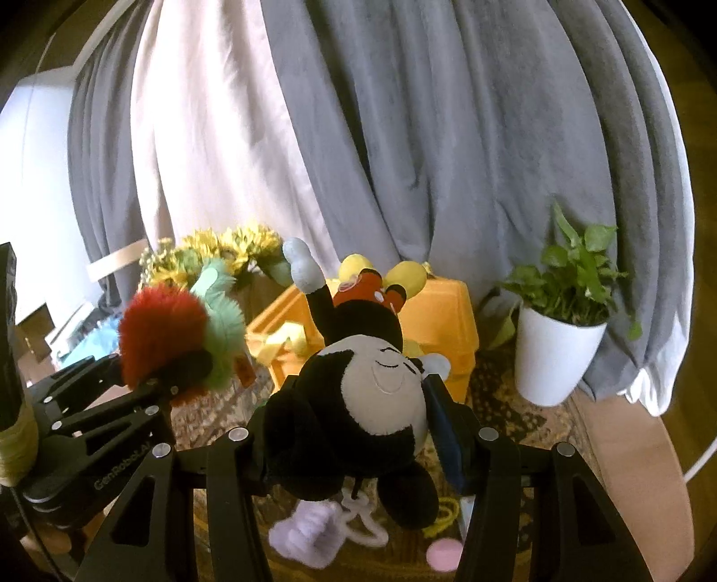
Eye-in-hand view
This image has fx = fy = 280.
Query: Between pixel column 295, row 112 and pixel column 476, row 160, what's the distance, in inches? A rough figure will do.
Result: Somewhere around 13 in.
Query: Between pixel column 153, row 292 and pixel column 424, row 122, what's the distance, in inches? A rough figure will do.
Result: Somewhere around 17 in.
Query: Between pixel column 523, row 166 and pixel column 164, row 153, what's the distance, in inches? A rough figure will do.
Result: Somewhere around 29 in.
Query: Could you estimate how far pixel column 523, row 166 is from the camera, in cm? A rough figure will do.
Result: Estimated at 34 cm.
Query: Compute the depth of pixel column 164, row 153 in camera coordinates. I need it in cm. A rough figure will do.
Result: Close to 45 cm.
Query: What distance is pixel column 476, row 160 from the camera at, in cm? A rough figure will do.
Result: Pixel column 476, row 160 sits about 33 cm away.
